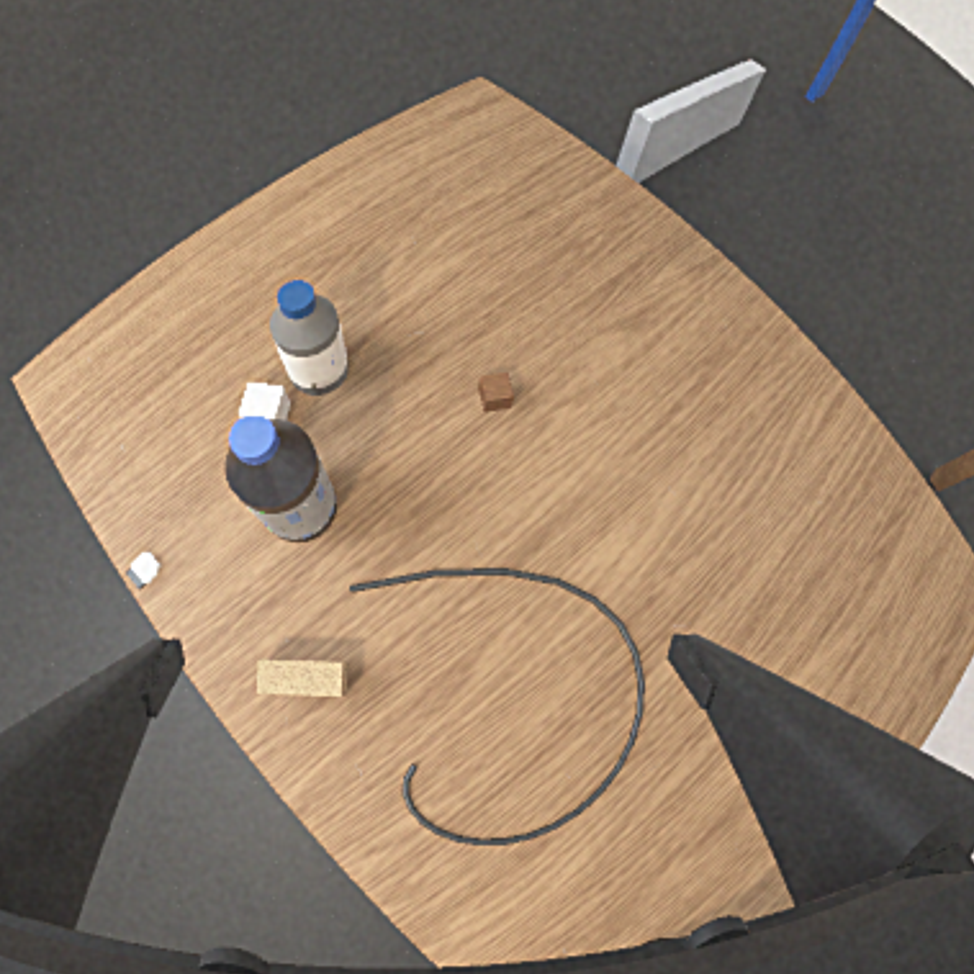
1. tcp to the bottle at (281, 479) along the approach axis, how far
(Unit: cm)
30.1
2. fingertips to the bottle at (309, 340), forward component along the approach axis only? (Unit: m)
0.408
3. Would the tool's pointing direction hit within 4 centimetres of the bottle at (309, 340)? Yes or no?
No
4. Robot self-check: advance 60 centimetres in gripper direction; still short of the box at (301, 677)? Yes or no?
No
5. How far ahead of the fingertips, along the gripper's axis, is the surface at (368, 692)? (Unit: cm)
32.6
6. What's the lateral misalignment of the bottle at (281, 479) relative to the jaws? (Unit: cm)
left: 8.4
